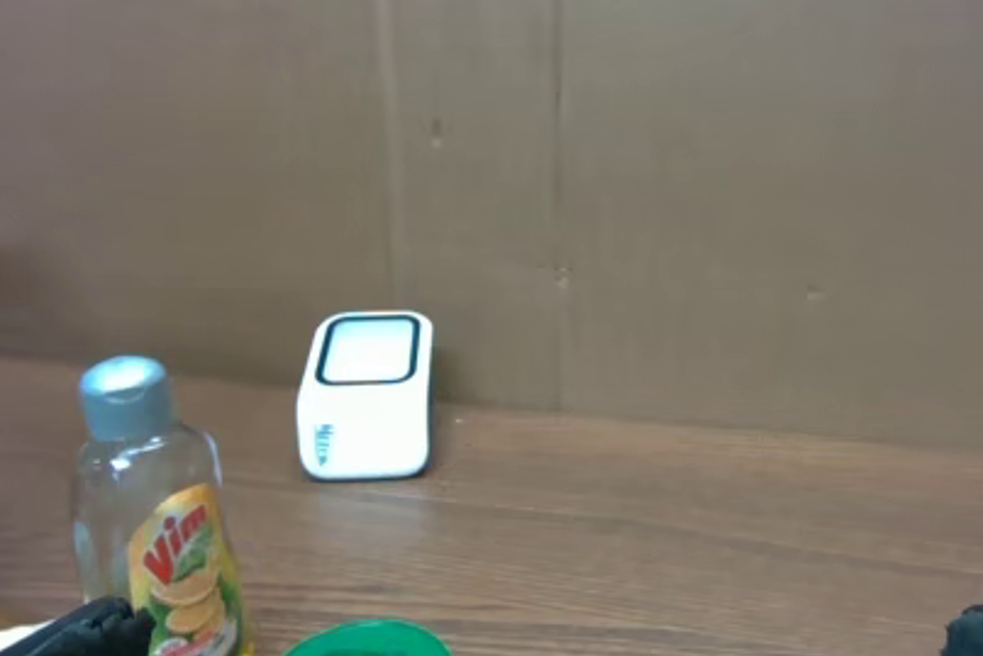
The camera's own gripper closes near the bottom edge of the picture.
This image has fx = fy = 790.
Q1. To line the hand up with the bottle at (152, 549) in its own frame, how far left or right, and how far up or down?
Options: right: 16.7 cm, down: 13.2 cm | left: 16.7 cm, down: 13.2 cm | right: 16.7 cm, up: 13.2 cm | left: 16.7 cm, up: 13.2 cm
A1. left: 16.7 cm, down: 13.2 cm

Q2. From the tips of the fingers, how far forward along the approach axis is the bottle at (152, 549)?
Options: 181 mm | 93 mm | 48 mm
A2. 181 mm

